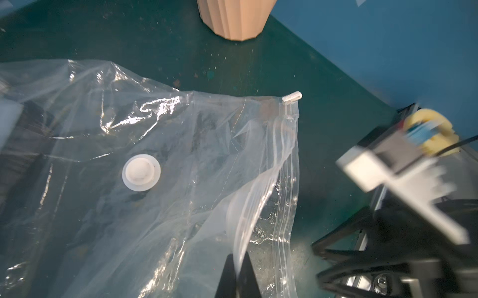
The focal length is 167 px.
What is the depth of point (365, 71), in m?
0.400
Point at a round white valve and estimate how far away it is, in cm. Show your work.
Pixel: (141, 171)
Endpoints: (141, 154), (141, 191)
Apparent size = 191 - 154 = 37 px
Actual size ~ 5.3 cm
Distance from the camera = focal length * actual size / apparent size = 167 * 5.3 / 37 = 23.9 cm
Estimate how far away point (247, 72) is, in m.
0.342
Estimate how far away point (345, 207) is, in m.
0.305
